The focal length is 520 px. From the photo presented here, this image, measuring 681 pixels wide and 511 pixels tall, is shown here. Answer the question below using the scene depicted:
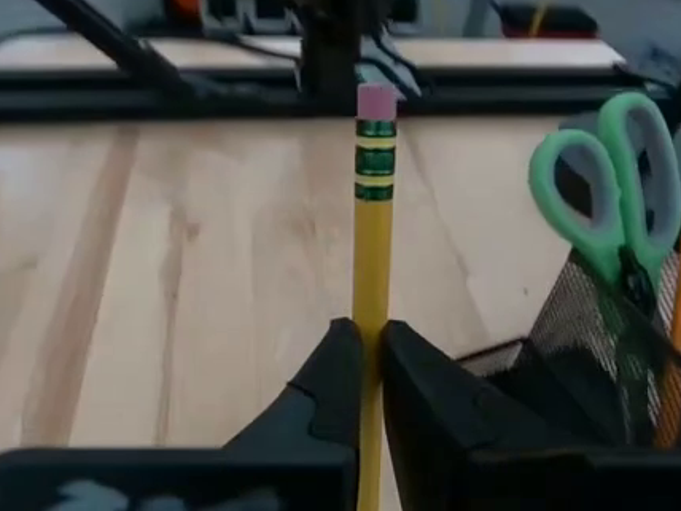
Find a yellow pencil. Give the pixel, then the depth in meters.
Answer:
(371,265), 0.098 meters

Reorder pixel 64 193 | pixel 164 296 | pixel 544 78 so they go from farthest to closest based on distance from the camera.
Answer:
pixel 544 78, pixel 64 193, pixel 164 296

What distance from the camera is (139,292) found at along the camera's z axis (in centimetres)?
31.4

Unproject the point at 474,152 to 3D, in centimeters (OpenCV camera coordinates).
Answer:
(11.8, -9.2, 46.0)

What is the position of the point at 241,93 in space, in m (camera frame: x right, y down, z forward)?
(-0.090, -0.146, 0.458)

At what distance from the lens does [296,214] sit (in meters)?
0.380

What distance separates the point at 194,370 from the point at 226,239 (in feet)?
0.346

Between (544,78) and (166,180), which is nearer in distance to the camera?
(166,180)

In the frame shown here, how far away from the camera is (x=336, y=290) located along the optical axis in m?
0.330

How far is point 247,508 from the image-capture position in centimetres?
3.5

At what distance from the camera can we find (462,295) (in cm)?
33.6

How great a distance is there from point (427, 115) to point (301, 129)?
0.126 meters

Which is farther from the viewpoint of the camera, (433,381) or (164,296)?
(164,296)

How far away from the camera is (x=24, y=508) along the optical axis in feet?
0.113

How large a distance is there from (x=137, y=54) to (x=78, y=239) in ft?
0.563

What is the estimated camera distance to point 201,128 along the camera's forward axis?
17.81 inches

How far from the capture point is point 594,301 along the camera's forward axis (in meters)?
0.224

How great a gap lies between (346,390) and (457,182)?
1.229 feet
